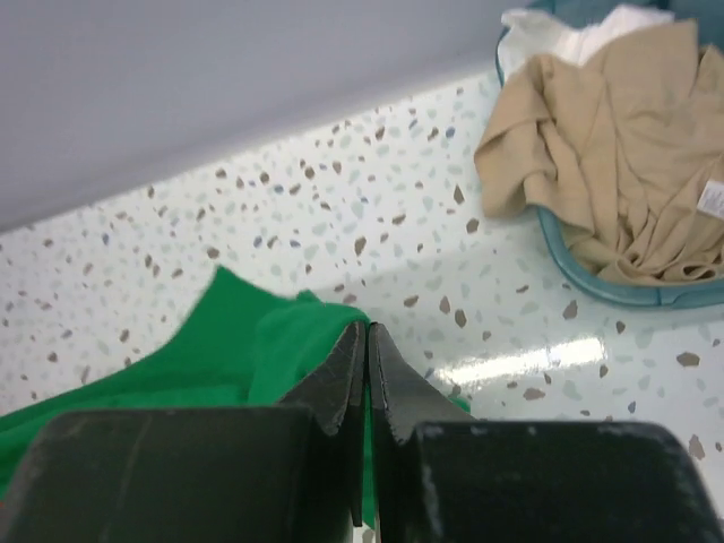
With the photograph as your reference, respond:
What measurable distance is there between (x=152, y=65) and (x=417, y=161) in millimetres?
348

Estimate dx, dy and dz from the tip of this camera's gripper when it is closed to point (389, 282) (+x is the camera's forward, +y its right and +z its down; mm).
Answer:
(389, 24, -13)

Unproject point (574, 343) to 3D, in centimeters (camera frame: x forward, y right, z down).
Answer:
(46.0, 21.1, 6.7)

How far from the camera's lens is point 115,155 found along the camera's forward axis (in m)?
0.676

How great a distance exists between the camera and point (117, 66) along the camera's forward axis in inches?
21.00

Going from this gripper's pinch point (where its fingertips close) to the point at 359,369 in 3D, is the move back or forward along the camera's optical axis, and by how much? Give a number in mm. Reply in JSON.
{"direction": "back", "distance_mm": 48}

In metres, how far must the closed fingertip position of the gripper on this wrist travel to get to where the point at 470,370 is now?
0.359

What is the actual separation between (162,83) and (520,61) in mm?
439

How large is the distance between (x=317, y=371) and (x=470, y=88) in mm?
577

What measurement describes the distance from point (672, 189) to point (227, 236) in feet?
1.747

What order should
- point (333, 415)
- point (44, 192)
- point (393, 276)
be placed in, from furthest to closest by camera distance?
point (44, 192)
point (393, 276)
point (333, 415)

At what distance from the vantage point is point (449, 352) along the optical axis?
49.4 cm

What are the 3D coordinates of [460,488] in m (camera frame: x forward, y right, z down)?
(0.030, 0.006, 0.014)

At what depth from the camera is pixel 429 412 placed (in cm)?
3.3

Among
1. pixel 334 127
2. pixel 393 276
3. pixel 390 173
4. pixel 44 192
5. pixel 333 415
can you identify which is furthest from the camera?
pixel 44 192

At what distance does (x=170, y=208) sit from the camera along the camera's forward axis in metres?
0.676

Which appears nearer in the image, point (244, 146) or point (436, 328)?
point (436, 328)

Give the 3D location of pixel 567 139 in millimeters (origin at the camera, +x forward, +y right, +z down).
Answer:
(452, 201, -142)

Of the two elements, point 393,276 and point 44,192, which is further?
point 44,192

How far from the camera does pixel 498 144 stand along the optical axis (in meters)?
0.470

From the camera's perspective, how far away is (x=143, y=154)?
0.681 m

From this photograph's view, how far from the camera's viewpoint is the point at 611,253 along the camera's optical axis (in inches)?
16.62

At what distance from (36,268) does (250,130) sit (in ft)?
1.401

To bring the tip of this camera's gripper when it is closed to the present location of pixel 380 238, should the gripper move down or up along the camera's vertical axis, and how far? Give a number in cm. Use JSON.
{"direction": "up", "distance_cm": 6.8}

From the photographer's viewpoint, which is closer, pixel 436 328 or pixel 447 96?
pixel 436 328

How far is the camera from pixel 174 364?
578 millimetres

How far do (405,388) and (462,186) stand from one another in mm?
492
